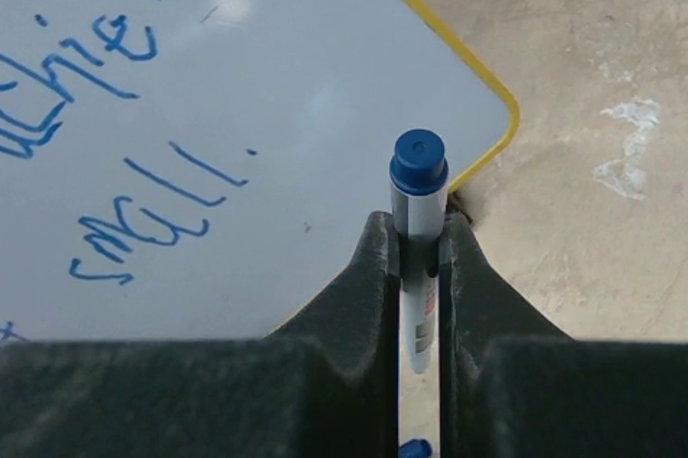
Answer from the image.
Looking at the blue cap located at [419, 162], how wide is it? Report lengths in millimeters. Just the number.
10

